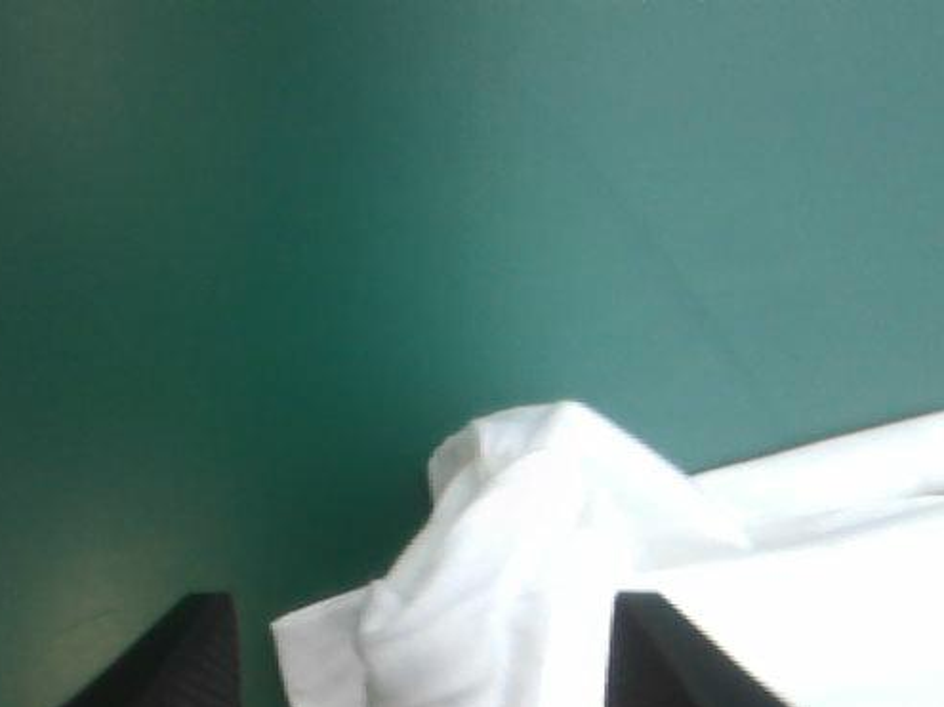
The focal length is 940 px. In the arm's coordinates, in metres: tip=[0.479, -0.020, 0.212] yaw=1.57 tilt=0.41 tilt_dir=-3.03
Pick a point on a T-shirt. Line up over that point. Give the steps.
T-shirt: pixel (508, 648)
Where the gripper would land: (452, 556)
Error right in the picture ≈ 0.013 m
Error up in the picture ≈ -0.023 m
Picture right, in the arm's axes = (cos(yaw), sin(yaw)) = (cos(1.57), sin(1.57)) = (0.001, 1.000)
Picture up, in the arm's axes = (-sin(yaw), cos(yaw)) = (-1.000, 0.001)
Move = error right * picture right + error up * picture up = 0.013 * (0.001, 1.000) + (-0.023) * (-1.000, 0.001) = (0.023, 0.013) m
Goal = tip + move = (0.479, -0.020) + (0.023, 0.013) = (0.502, -0.007) m
Distance to move = sqrt(0.023^2 + 0.013^2) = 0.026 m
Lined up already (within 0.02 m)? 0.026 >= 0.02, so no
